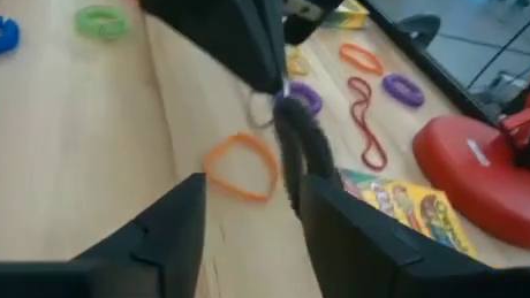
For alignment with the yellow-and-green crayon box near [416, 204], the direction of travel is right.
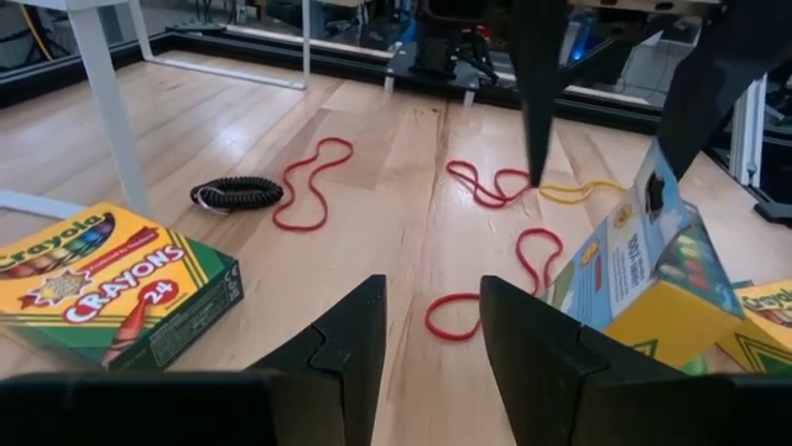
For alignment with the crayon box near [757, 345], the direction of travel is right.
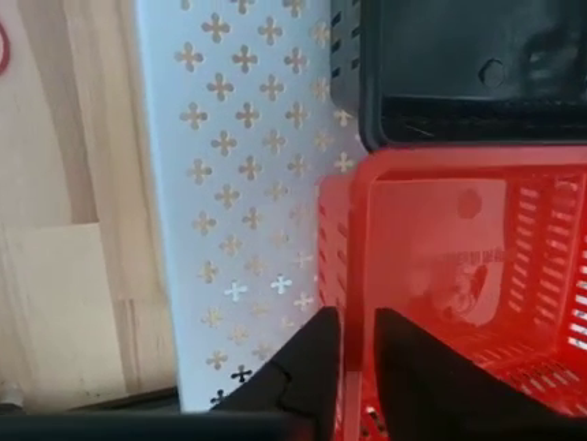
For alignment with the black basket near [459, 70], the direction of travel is right.
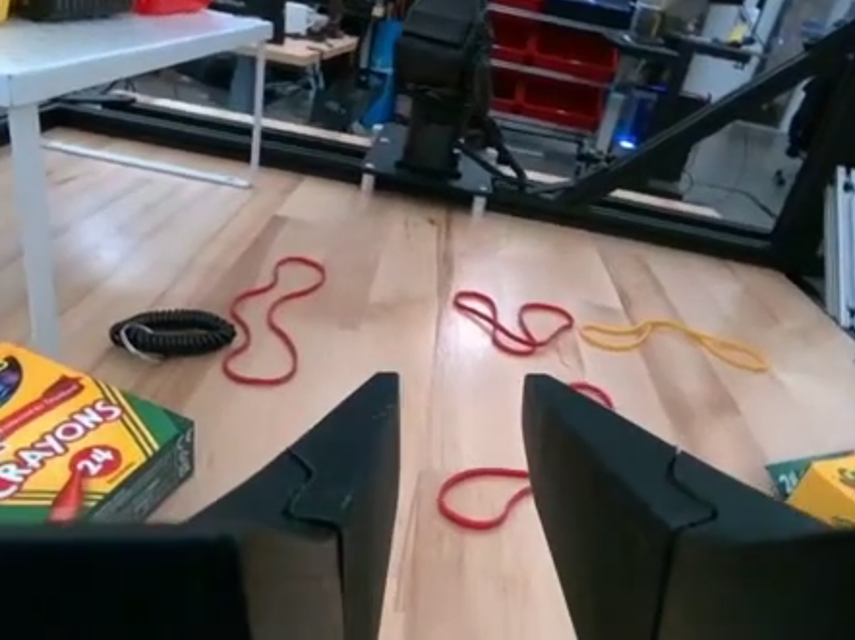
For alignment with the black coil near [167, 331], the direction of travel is left.
